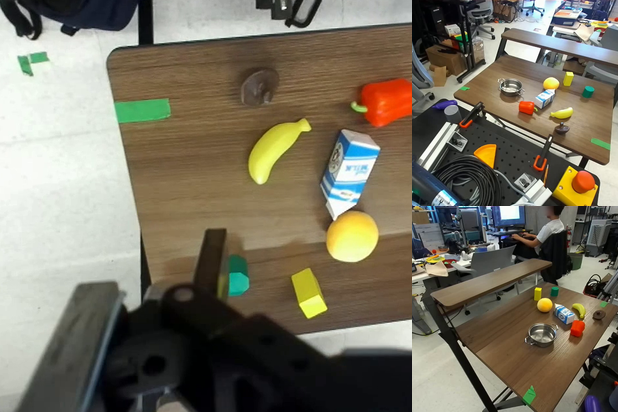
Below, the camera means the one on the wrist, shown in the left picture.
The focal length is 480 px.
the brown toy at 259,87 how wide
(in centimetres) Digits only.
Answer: 4.1
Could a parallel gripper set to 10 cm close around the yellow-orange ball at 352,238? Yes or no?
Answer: Yes
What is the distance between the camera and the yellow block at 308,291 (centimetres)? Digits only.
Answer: 67.2
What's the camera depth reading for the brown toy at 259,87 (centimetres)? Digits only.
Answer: 54.2
